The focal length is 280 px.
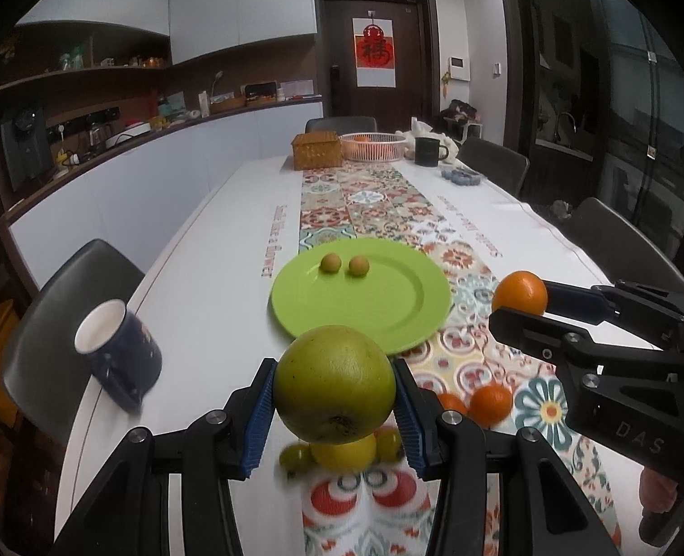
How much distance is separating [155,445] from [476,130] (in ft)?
7.857

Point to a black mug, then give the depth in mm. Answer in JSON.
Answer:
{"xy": [429, 152], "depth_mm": 836}

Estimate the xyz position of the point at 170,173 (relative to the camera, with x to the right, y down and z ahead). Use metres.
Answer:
(-0.948, -0.601, 1.263)

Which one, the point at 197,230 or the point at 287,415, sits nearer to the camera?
the point at 287,415

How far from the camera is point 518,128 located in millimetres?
1433

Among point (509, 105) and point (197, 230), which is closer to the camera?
point (197, 230)

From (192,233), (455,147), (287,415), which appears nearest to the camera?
(287,415)

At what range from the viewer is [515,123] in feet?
4.662

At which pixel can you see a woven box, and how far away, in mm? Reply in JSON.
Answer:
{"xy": [315, 150], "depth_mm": 827}

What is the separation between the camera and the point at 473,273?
383 mm

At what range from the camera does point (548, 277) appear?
37.1 centimetres

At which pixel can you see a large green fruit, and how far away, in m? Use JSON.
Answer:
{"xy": [333, 385], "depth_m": 0.086}

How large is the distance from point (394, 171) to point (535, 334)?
0.800 meters

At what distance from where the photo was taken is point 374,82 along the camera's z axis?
75.29 inches

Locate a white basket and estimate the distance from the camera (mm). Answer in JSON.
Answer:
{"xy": [372, 148], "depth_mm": 877}

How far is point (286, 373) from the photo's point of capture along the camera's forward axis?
9.2cm

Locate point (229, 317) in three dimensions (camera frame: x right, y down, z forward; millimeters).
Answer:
(-144, 49, 333)

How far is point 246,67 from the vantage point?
5.156 feet

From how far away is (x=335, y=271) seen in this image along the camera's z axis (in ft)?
1.255

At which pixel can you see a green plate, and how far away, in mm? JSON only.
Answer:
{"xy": [381, 313], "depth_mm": 321}

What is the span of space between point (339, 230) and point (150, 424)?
42.5cm

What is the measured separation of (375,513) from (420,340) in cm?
16.9

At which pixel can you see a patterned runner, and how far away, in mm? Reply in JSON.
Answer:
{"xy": [368, 204], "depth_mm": 590}
